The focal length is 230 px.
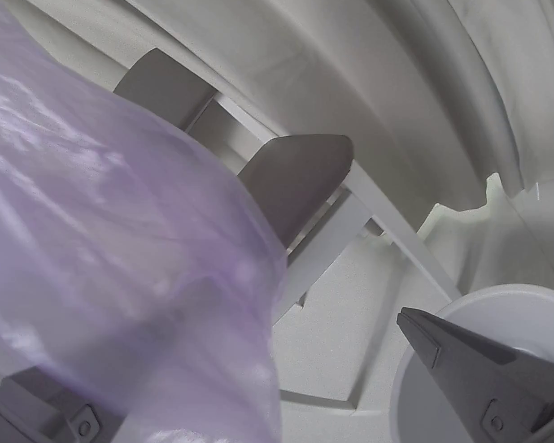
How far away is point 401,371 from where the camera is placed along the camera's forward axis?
22.3cm

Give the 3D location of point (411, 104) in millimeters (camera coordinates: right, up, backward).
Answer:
(226, 194, -324)

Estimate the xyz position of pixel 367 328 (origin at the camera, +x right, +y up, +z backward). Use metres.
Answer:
(0.223, -0.272, -0.536)

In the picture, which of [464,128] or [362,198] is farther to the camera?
[464,128]

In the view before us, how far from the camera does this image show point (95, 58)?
42.9cm

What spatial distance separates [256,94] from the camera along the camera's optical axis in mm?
348

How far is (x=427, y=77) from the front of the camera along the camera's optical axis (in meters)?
0.27

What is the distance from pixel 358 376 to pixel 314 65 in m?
0.66

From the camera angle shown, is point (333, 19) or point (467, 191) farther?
point (467, 191)

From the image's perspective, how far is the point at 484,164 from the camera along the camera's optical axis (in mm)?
366

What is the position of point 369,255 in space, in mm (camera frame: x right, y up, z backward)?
(278, -106, -668)

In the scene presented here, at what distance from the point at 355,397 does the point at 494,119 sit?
0.62 metres

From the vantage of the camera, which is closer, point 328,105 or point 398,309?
point 328,105

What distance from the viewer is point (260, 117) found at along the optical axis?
0.45 m

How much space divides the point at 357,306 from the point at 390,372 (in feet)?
0.67

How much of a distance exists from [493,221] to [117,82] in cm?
98.2

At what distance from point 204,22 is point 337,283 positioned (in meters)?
0.73

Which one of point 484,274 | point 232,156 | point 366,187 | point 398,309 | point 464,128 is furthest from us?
point 232,156

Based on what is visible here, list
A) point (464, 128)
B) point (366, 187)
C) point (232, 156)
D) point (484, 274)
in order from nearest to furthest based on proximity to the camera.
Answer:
point (366, 187) < point (464, 128) < point (484, 274) < point (232, 156)

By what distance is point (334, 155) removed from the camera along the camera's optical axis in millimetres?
204

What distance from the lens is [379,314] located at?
0.53 m

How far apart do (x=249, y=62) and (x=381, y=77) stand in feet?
0.72

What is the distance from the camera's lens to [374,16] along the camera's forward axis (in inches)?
8.94
